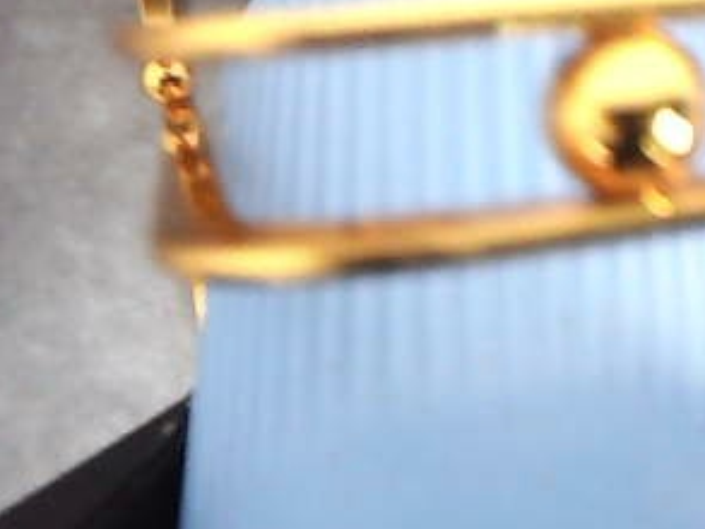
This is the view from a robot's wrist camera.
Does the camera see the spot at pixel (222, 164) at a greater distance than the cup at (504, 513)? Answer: Yes.
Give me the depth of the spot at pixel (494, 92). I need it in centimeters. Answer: 9.2 centimeters.
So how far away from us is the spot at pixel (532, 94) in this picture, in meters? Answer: 0.092 meters.
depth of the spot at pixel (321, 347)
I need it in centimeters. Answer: 9.1 centimeters.
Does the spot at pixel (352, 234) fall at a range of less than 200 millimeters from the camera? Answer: Yes.
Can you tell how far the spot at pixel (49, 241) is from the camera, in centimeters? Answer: 22.7 centimeters.
